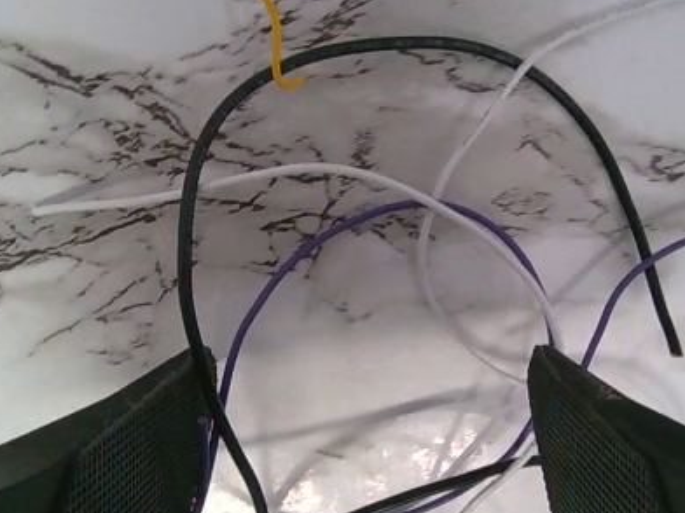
How far back from the lens is pixel (161, 109) in meters?
Answer:
0.145
If I'm looking through this camera, how far away is pixel (297, 13) in meters?
Answer:
0.144
Quick sanity check: pixel (484, 236) more than 0.4m out from the camera? Reply YES or NO.
Answer:
NO
How far is pixel (567, 501) located from pixel (369, 498) in meters?
Answer:
0.064
What is the distance between the camera and pixel (315, 309) in meters?
Answer:
0.158
depth from camera for pixel (262, 313)
[meters]
Answer:
0.157
Pixel (262, 313) and pixel (484, 236): distance in meters?
Answer:
0.054
